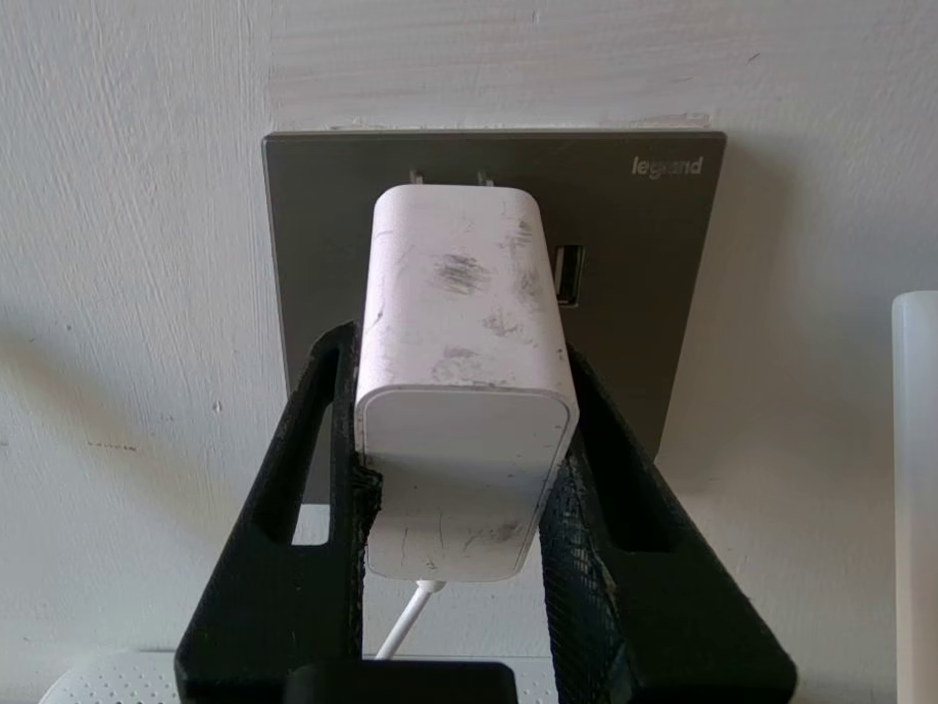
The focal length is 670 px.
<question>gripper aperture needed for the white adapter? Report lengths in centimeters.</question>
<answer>2.9 cm</answer>
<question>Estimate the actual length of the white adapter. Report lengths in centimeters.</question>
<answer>6.7 cm</answer>
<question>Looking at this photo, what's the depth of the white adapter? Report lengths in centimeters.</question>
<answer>9.0 cm</answer>
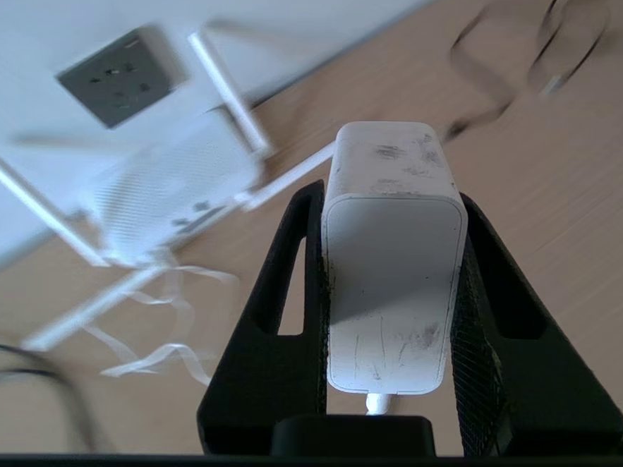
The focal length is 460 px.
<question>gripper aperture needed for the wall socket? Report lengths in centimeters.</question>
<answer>8.5 cm</answer>
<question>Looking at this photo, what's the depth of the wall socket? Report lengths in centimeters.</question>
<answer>45.7 cm</answer>
